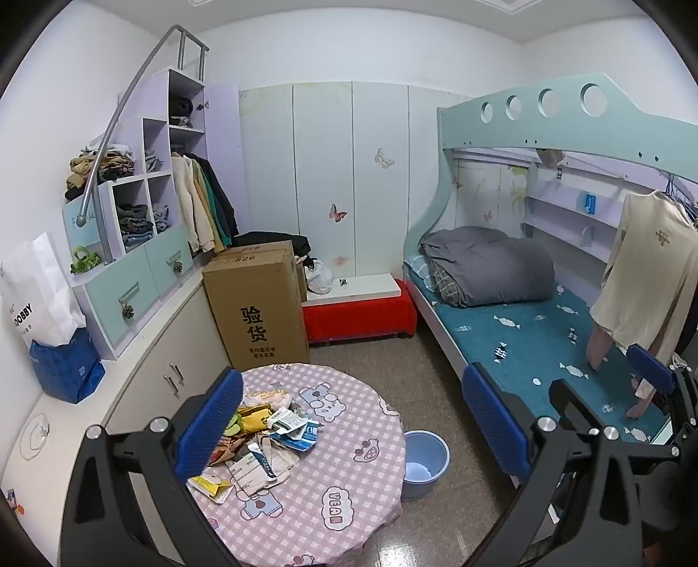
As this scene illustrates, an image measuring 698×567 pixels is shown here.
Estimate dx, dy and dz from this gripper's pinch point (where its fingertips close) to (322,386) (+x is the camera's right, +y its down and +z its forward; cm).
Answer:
(-7.4, 20.8, 54.6)

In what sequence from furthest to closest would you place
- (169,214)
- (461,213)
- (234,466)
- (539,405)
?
1. (461,213)
2. (169,214)
3. (539,405)
4. (234,466)

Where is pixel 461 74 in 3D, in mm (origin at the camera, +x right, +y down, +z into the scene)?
(845, -1671, 1410)

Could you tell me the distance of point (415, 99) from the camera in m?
1.50

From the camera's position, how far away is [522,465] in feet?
0.18

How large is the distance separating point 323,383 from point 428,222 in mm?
1579

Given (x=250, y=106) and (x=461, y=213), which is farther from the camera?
(x=461, y=213)

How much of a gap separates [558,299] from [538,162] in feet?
3.91

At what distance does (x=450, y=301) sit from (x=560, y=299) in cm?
90.9

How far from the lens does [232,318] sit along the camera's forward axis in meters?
1.30

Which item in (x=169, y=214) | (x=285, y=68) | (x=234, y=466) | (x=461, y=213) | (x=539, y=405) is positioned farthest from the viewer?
(x=461, y=213)

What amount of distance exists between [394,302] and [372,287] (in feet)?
0.64

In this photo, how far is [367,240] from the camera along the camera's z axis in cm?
194.8

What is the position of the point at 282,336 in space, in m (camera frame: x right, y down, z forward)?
(-0.366, 0.226, 1.393)

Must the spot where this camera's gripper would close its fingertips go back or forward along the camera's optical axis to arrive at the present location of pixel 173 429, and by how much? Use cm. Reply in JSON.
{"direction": "back", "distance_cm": 6.7}

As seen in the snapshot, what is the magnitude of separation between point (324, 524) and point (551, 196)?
7.890 feet

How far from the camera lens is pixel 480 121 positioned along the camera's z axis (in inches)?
43.21

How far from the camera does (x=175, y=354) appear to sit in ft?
2.95

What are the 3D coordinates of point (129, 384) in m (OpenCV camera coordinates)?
(-0.685, 0.280, 0.590)

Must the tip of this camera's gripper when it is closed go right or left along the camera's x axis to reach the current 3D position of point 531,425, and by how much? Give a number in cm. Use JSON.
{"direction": "right", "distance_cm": 5.8}

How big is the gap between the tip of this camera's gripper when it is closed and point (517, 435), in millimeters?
86

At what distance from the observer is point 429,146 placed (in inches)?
65.61

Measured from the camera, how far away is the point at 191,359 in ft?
3.36

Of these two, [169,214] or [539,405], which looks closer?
[539,405]

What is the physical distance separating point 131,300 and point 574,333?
7.096 feet

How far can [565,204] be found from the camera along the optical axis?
146.6 centimetres

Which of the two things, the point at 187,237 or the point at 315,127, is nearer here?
the point at 187,237
